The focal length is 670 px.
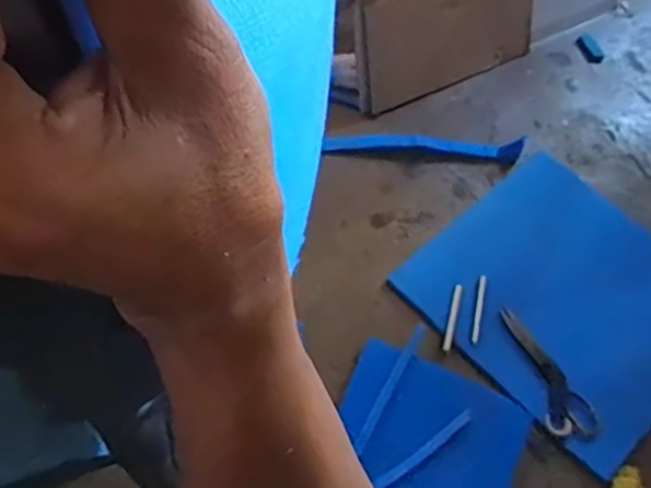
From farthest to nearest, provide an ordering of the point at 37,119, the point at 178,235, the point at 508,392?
the point at 508,392 > the point at 178,235 > the point at 37,119

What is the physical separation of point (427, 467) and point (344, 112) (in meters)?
0.673

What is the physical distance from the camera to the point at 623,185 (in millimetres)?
1284

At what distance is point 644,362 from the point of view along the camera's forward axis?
1074 millimetres

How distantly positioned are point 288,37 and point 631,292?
85.1cm

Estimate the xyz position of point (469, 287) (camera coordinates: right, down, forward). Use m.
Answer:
(0.234, 0.070, 1.095)

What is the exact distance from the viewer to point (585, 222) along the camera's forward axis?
1204mm

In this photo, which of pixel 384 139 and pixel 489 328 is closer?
pixel 489 328

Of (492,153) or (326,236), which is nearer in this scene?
(326,236)

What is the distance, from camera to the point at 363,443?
35.88 inches

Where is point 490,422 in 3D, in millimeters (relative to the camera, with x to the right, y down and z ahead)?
(241, 260, 982)

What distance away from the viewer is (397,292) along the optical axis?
3.537 ft

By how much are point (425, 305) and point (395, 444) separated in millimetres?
236

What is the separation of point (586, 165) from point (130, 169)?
1292mm

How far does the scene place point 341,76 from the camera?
1262 millimetres

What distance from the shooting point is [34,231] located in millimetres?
123

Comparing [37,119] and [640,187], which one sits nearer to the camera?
[37,119]

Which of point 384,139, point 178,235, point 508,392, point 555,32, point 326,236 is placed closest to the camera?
point 178,235

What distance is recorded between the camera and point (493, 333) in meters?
1.056

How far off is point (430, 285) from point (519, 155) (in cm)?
38.0

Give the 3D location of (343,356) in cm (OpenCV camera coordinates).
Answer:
(2.7, 17.0, 102.3)

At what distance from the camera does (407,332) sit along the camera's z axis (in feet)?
3.555

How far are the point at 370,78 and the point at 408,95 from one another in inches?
3.67
